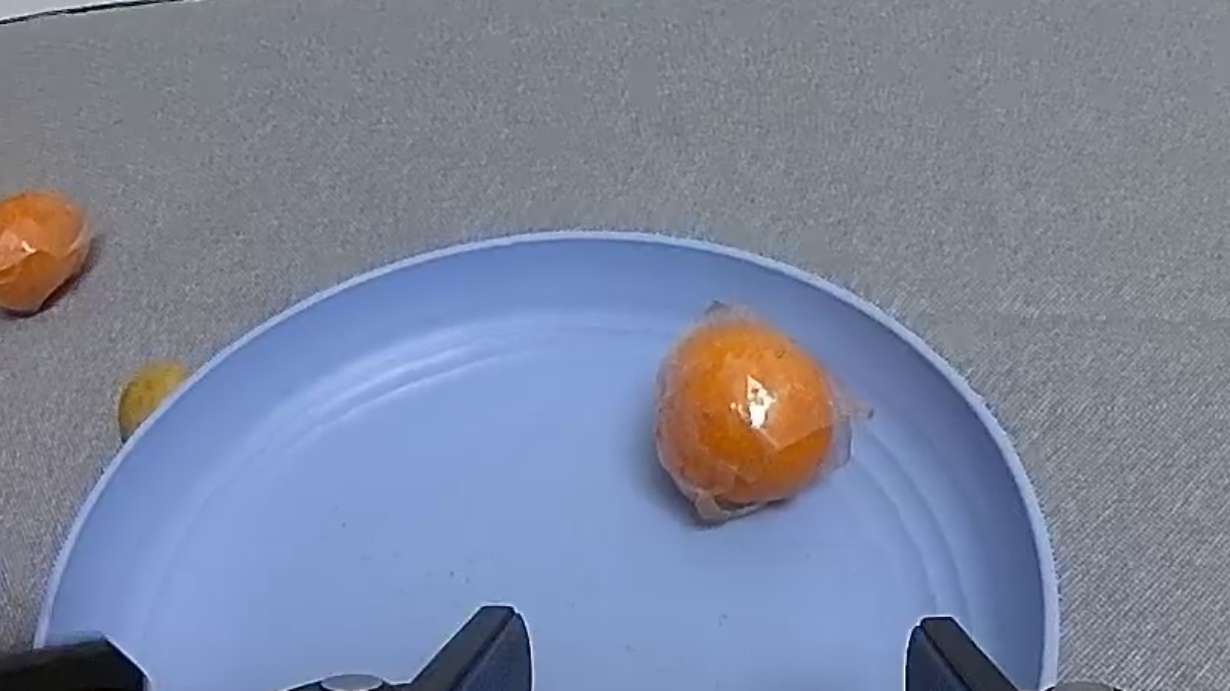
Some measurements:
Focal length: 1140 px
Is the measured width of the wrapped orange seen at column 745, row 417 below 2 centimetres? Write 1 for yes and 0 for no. 0
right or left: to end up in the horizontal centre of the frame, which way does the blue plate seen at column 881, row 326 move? left
